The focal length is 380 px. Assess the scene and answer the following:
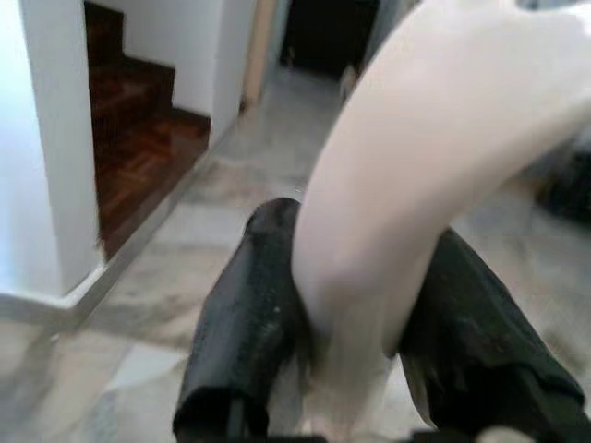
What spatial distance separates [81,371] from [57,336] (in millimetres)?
119

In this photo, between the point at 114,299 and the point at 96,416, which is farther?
the point at 114,299

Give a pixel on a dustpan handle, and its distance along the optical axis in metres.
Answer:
(434, 166), 0.072 metres

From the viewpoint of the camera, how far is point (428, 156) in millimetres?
72

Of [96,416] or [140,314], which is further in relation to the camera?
[140,314]

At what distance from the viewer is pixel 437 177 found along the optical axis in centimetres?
7.2

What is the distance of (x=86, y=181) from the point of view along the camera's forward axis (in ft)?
2.675

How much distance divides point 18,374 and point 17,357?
42 mm

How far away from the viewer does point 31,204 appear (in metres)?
0.732

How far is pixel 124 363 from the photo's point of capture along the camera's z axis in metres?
0.862

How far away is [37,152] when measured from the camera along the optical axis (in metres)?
0.670

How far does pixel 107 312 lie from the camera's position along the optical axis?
0.967 metres

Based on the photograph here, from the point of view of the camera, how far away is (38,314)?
87.2 cm

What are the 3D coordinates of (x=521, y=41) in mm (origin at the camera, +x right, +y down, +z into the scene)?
(37, -29, 62)

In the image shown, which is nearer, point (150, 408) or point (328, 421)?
point (328, 421)

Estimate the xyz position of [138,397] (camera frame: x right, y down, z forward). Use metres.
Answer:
(-0.343, 0.395, 0.813)

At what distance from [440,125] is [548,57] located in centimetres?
1.9
